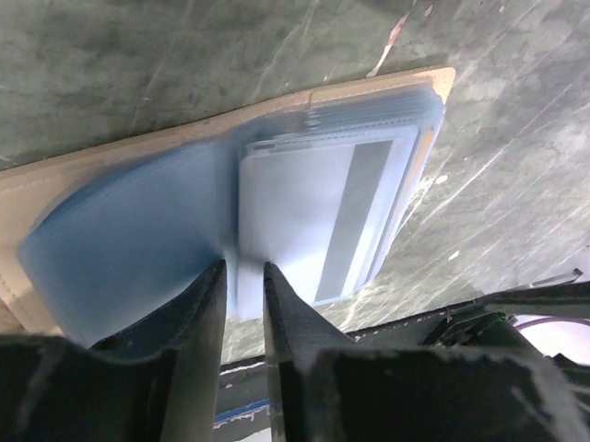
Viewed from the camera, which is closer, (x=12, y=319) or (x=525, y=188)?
(x=12, y=319)

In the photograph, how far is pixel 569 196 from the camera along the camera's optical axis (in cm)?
34.2

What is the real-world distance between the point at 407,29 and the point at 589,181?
0.299 meters

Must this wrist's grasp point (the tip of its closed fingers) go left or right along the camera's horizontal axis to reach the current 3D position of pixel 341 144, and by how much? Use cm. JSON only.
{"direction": "right", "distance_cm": 3.3}

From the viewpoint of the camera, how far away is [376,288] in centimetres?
26.4

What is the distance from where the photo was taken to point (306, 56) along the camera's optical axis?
11.5 centimetres

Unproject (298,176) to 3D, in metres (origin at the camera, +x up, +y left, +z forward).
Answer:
(0.014, -0.001, 0.123)

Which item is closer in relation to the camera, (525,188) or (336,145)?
(336,145)

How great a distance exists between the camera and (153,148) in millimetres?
105

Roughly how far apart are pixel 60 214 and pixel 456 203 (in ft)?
0.684

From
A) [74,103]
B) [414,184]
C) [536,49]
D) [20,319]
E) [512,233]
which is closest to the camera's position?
[74,103]

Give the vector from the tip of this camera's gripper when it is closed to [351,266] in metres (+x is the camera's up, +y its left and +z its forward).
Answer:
(-0.001, -0.043, 0.022)

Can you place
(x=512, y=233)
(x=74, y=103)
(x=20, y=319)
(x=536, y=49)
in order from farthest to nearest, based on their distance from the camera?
(x=512, y=233) > (x=536, y=49) > (x=20, y=319) > (x=74, y=103)

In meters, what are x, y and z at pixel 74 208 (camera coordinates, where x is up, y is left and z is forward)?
(0.003, 0.057, 0.097)

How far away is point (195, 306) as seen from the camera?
0.099 metres

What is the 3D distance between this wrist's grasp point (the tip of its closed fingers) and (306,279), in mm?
29

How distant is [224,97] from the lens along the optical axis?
10.9cm

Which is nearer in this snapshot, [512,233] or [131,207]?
[131,207]

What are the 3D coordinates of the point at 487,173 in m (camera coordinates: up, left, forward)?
(0.026, -0.107, 0.231)

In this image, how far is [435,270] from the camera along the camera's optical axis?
0.298m

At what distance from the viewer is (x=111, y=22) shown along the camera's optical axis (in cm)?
8.2

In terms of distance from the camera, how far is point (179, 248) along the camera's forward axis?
0.124 m

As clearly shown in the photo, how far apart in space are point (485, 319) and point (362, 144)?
402mm

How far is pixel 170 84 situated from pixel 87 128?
23 mm

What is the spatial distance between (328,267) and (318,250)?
1.4 centimetres

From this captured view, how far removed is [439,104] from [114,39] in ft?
0.331

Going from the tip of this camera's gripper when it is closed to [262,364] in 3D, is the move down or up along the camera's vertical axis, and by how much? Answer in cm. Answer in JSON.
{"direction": "down", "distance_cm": 7.2}
